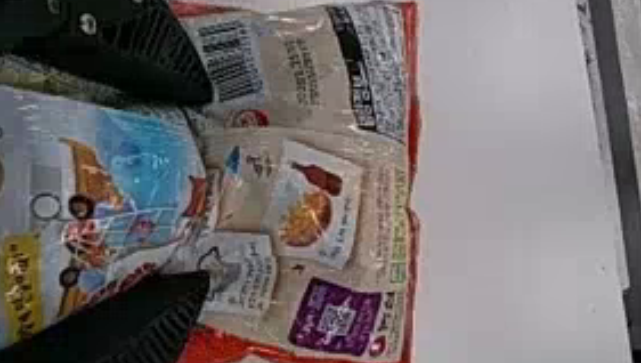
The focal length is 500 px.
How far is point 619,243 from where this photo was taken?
2120 mm

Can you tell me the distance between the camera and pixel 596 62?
218.4cm

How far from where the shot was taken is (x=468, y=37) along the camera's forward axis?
1.022 ft

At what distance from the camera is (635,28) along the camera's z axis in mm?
2530

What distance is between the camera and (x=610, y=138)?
2173 millimetres

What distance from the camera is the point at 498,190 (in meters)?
0.31

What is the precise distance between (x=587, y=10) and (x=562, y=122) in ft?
7.31

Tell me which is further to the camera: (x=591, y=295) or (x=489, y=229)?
(x=591, y=295)

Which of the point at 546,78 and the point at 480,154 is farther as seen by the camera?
the point at 546,78

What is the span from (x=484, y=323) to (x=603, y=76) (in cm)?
235.6

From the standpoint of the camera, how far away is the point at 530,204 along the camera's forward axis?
1.081 feet

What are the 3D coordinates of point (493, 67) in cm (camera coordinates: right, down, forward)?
(11.6, -7.6, 32.3)

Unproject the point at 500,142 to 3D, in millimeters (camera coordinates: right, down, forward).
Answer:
(119, -26, 318)

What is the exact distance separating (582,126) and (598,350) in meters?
0.18

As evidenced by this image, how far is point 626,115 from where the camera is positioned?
7.628 ft

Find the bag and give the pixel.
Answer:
(318,87)

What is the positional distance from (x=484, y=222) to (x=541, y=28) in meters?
0.17
